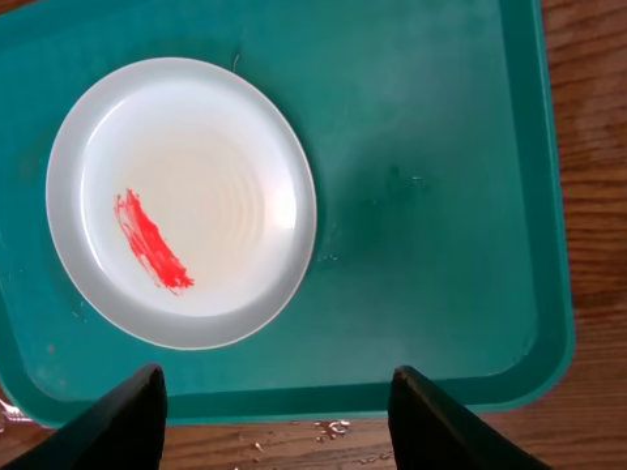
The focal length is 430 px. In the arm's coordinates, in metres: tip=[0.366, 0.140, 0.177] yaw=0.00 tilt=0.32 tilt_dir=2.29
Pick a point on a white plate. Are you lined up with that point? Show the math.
White plate: at (179, 175)
Spot straight below the gripper: (337, 235)
Offset right in the image: about -0.105 m
Offset up in the image: about 0.036 m
Image right, in the arm's axes = (cos(yaw), sin(yaw)) = (cos(0.00), sin(0.00)) = (1.000, 0.000)
Image up, in the arm's axes = (-sin(yaw), cos(yaw)) = (0.000, 1.000)
Move = offset right * image right + offset up * image up = -0.105 * (1.000, 0.000) + 0.036 * (0.000, 1.000) = (-0.105, 0.036) m
New position = tip + move = (0.366, 0.140) + (-0.105, 0.036) = (0.261, 0.176) m
Distance to move = sqrt((-0.105)^2 + 0.036^2) = 0.111 m
Lined up (within 0.02 m)? 0.111 >= 0.02, so no
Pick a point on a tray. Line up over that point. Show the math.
Tray: at (405, 80)
Spot straight below the gripper: (337, 235)
Offset right in the image: about 0.036 m
Offset up in the image: about 0.093 m
Image right, in the arm's axes = (cos(yaw), sin(yaw)) = (cos(0.00), sin(0.00)) = (1.000, 0.000)
Image up, in the arm's axes = (-sin(yaw), cos(yaw)) = (0.000, 1.000)
Move = offset right * image right + offset up * image up = 0.036 * (1.000, 0.000) + 0.093 * (0.000, 1.000) = (0.036, 0.093) m
New position = tip + move = (0.366, 0.140) + (0.036, 0.093) = (0.402, 0.233) m
Distance to move = sqrt(0.036^2 + 0.093^2) = 0.100 m
Lined up to begin with (within 0.02 m)? 0.100 >= 0.02, so no
